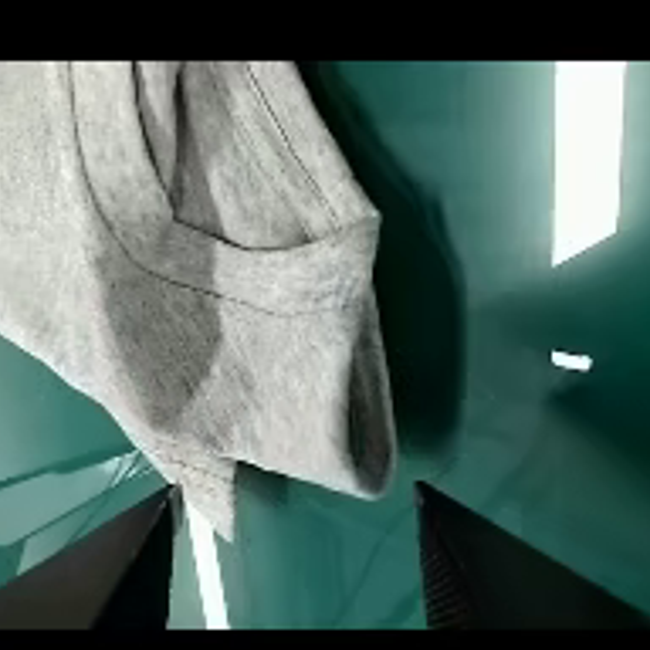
Query: does the point at (519, 516) exceed 12cm in distance from the camera
Reply YES or NO.
Result: YES
Query: More than 40cm between the camera and the point at (306, 126)? Reply YES or NO.
Result: NO
Query: How far does the point at (302, 99) lie from the point of view of this shot in centimetres?
Result: 19
Query: Q: distance between the point at (306, 126) and the point at (621, 560) in centimetres?
Result: 13
